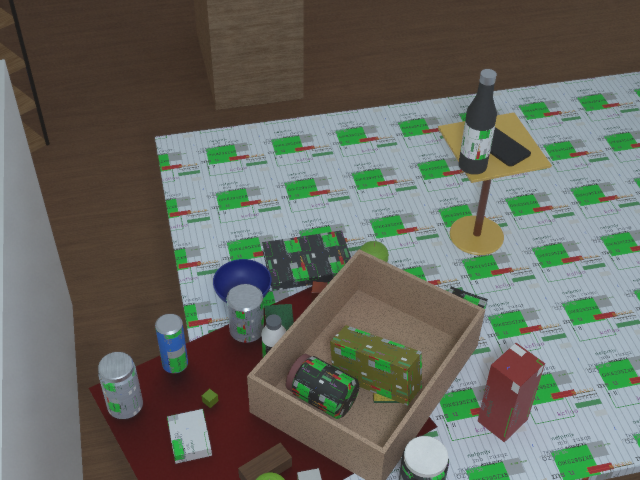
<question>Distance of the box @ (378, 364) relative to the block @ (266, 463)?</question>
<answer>28cm.</answer>
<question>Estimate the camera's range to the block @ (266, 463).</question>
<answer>171cm.</answer>
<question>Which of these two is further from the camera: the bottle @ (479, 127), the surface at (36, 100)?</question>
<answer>The surface at (36, 100).</answer>
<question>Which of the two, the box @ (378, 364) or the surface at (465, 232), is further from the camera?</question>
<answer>The surface at (465, 232).</answer>
